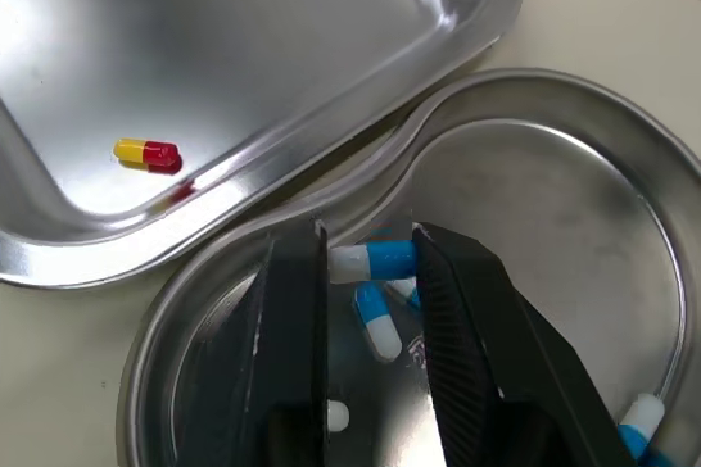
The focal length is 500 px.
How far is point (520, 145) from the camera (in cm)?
17.5
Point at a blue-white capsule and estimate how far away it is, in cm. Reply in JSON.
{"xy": [376, 259], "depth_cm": 9.7}
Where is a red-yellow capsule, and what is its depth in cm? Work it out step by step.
Location: (131, 150)
Endpoints: (113, 149), (178, 156)
Size in the image = √((178 − 113)² + (156 − 149)²) = 65 px
Physical size ≈ 2.1 cm
Depth = focal length × physical size ÷ size in the image = 500 × 2.1 ÷ 65 = 16.2 cm
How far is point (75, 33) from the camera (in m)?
0.191
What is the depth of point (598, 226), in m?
0.164
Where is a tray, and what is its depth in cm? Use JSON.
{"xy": [243, 28], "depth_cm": 19.8}
